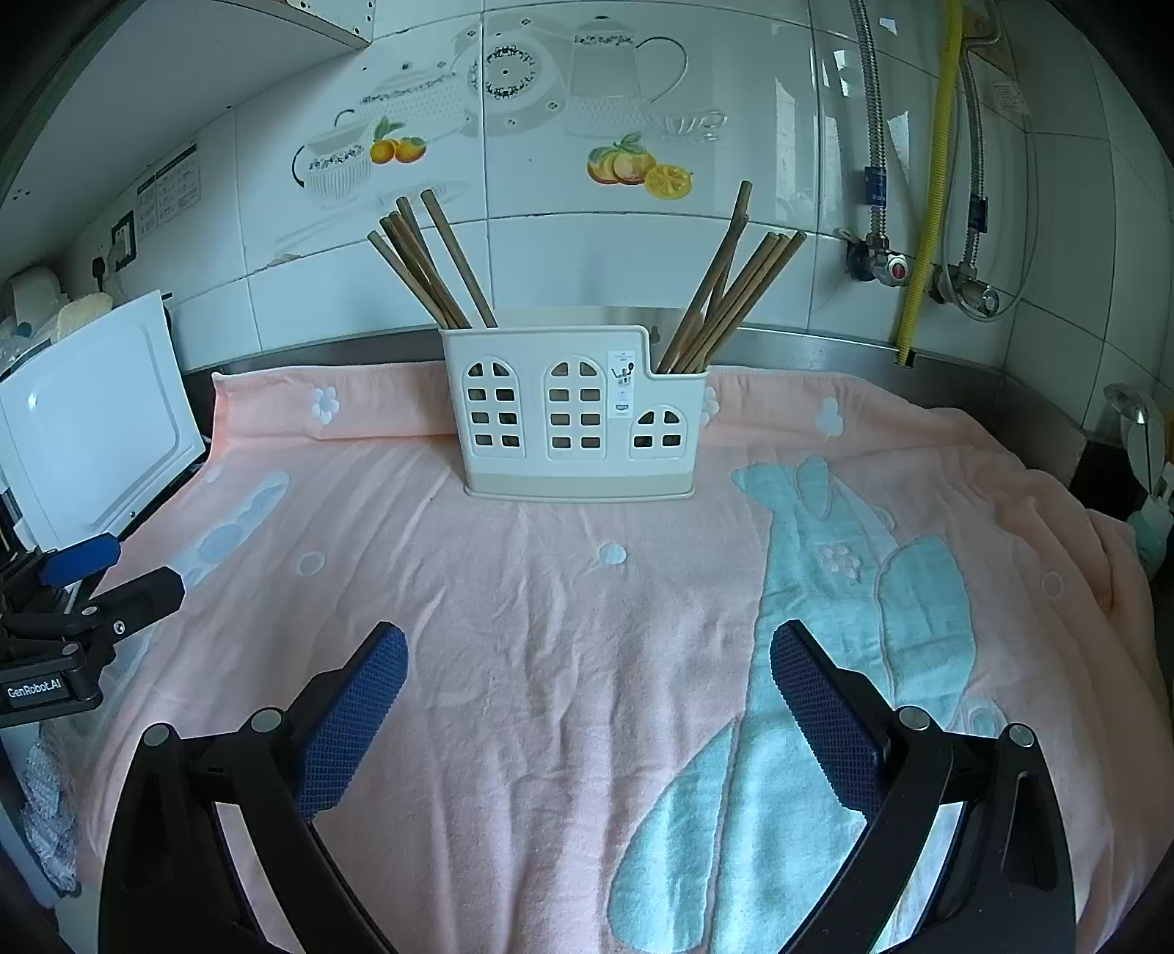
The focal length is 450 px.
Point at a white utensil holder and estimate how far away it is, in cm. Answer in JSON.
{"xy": [552, 422], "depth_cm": 32.8}
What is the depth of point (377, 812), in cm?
15.9
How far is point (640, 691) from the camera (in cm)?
22.1
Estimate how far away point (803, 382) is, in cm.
41.5
